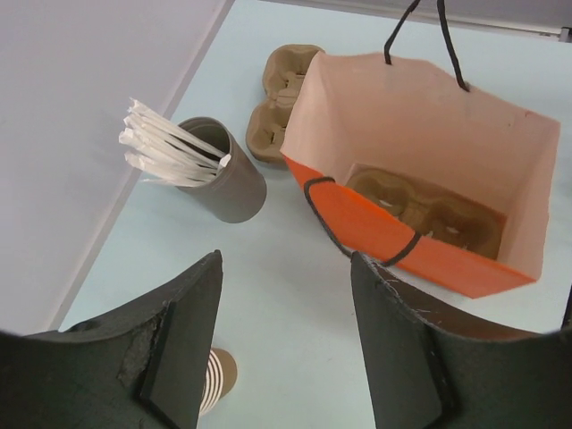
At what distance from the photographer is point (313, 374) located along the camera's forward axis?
0.487 m

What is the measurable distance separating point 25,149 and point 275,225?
0.377 meters

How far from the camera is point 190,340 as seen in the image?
10.0cm

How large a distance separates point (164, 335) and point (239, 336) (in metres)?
0.475

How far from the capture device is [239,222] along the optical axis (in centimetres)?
57.9

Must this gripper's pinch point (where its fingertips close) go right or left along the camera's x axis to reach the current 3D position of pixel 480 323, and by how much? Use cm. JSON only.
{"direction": "right", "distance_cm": 4.2}

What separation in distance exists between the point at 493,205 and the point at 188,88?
22.87 inches

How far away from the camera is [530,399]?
1.70 inches

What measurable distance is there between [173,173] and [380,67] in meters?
0.271

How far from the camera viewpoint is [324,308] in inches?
20.10

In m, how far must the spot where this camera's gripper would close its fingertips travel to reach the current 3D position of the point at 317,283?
0.386

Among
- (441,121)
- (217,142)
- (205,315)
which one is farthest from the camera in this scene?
(217,142)

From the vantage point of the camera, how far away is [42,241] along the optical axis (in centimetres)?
55.5

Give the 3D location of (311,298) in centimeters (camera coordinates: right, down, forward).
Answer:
(3.3, 12.0, 51.9)

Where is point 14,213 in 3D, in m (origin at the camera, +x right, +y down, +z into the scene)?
(-0.400, -0.006, 0.504)

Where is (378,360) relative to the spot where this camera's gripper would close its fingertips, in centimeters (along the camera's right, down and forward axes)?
(2.8, 2.4, -4.9)

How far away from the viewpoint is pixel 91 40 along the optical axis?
1.728 ft

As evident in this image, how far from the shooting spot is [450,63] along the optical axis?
588 millimetres

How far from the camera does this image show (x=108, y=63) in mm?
563

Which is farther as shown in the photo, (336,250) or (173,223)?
(173,223)

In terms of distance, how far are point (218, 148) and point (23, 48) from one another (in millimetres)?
276

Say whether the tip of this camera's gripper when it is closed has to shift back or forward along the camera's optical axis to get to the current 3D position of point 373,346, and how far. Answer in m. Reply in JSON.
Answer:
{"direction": "back", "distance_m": 0.042}

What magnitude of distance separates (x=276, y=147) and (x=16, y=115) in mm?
366

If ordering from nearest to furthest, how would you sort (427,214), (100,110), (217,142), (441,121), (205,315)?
1. (205,315)
2. (441,121)
3. (427,214)
4. (217,142)
5. (100,110)

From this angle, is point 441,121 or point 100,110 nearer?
point 441,121

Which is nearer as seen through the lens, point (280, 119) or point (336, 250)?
point (336, 250)

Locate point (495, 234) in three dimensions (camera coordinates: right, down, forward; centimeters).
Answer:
(25.1, 2.1, 42.1)
